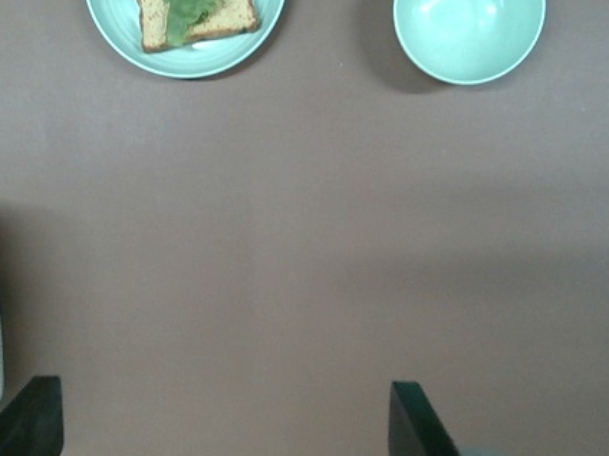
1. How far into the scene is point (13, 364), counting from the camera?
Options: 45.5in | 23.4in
23.4in
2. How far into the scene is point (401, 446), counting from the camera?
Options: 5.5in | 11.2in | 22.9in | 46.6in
5.5in
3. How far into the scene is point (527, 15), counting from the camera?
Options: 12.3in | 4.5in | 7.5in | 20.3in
20.3in
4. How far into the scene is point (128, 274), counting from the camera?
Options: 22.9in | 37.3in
22.9in
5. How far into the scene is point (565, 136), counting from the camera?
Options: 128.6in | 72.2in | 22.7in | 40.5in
22.7in
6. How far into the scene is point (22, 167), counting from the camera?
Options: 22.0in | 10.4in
22.0in
